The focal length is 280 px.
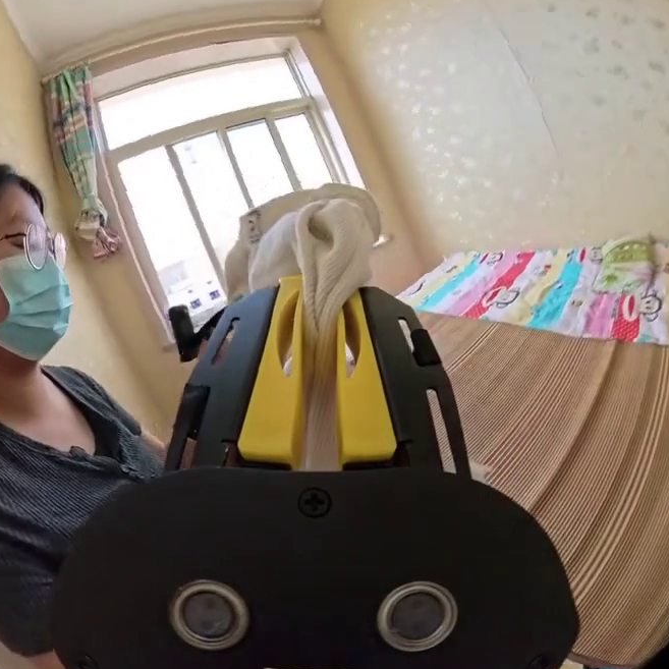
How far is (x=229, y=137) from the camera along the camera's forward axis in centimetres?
161.1

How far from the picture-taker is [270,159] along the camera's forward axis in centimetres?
177.5

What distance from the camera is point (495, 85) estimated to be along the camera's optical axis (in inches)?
37.48

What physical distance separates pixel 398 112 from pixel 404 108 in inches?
2.80

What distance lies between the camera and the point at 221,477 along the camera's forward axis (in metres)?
0.052

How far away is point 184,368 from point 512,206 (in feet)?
7.076

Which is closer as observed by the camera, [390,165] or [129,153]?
[129,153]

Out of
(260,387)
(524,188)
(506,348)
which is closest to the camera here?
(260,387)

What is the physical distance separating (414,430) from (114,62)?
2.417m

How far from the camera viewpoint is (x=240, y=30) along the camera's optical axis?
1228 millimetres

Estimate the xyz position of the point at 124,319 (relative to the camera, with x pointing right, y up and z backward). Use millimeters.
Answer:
(-1218, 43, -1381)

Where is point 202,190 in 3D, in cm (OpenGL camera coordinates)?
(-88.6, 93.8, -159.8)

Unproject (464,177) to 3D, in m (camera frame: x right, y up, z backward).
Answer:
(0.834, 0.928, -1.483)

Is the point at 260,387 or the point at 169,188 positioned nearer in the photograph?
the point at 260,387

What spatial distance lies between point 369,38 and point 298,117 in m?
0.850

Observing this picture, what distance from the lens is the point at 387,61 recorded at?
132.9 cm

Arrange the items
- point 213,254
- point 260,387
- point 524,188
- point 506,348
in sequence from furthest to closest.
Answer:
point 213,254, point 524,188, point 506,348, point 260,387

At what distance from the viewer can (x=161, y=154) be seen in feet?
4.639

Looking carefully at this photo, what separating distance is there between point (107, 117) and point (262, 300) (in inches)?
94.44

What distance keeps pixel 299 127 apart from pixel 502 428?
2312mm

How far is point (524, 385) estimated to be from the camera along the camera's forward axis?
68.5 cm

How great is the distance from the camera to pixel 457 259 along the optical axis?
1746mm
